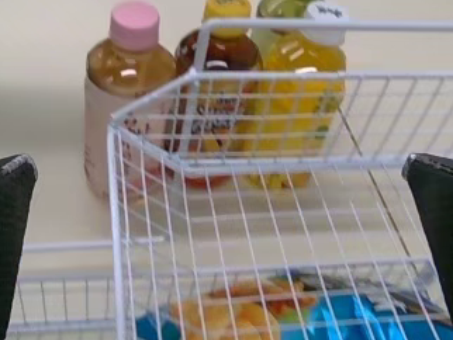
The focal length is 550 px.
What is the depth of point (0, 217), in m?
0.084
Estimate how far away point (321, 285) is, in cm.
28.7
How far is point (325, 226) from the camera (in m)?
0.432
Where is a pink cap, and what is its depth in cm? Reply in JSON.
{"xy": [134, 18], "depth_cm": 34.3}
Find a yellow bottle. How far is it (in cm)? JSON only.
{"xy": [294, 111], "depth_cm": 34.3}
